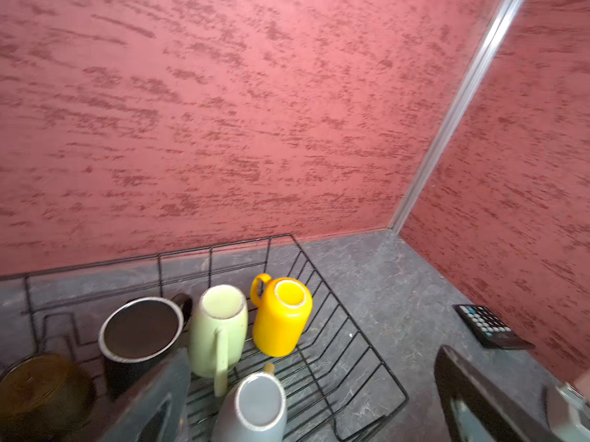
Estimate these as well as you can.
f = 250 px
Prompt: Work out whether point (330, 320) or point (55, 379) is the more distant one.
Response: point (330, 320)

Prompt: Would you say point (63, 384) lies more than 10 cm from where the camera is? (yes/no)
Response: yes

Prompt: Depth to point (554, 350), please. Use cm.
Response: 60.3 cm

